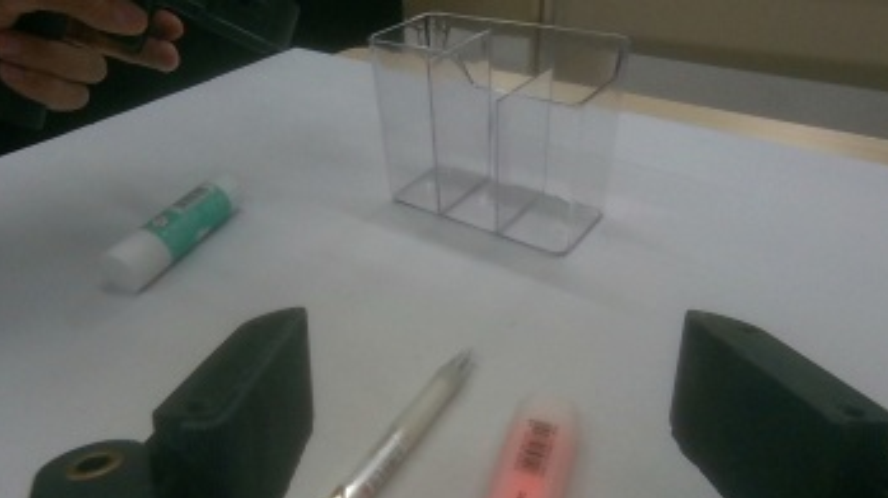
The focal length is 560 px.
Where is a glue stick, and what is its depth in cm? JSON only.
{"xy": [156, 247], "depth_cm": 30.5}
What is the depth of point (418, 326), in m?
0.273
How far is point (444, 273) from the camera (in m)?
0.305
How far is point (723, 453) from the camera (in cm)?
8.5
